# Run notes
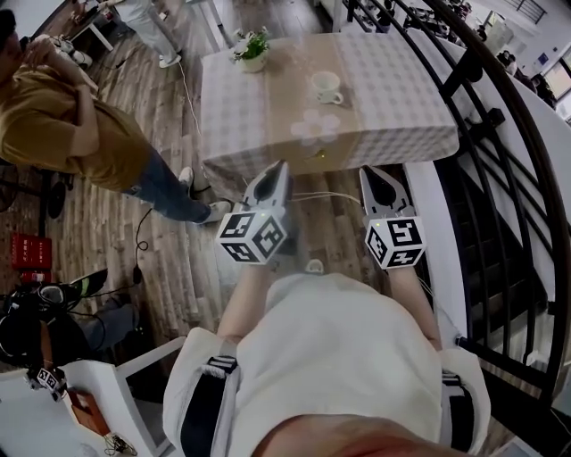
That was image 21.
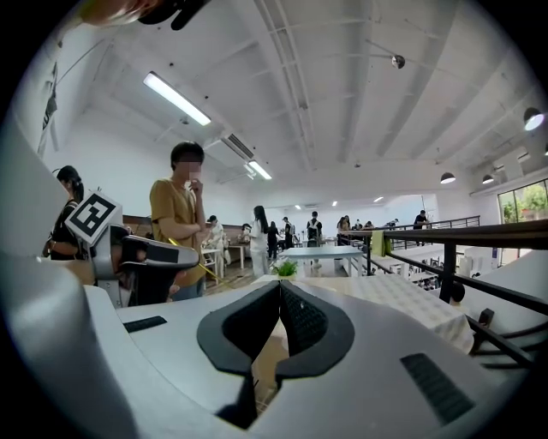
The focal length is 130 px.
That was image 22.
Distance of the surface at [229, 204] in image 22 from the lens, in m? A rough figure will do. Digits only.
4.1

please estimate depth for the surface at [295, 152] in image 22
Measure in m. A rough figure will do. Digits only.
3.5

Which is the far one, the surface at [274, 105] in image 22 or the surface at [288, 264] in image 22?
surface at [274, 105] in image 22

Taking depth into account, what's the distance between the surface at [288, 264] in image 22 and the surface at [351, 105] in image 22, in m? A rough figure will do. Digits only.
3.2

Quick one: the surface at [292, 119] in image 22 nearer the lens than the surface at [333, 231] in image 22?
Yep

